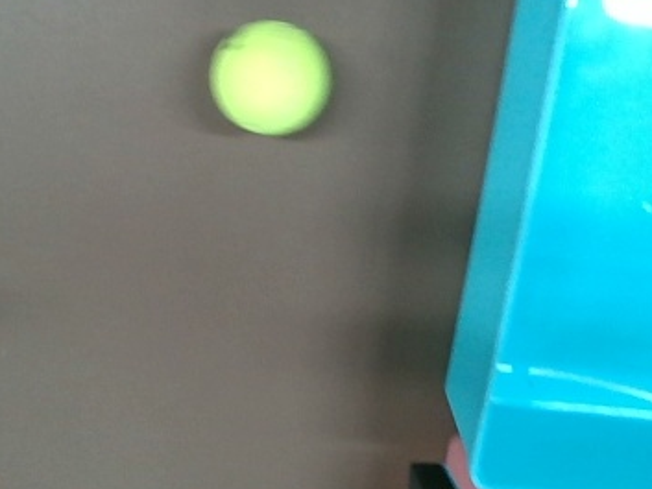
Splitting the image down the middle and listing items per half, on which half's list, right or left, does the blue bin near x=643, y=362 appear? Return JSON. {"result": "right"}
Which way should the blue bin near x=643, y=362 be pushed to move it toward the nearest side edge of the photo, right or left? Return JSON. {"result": "right"}
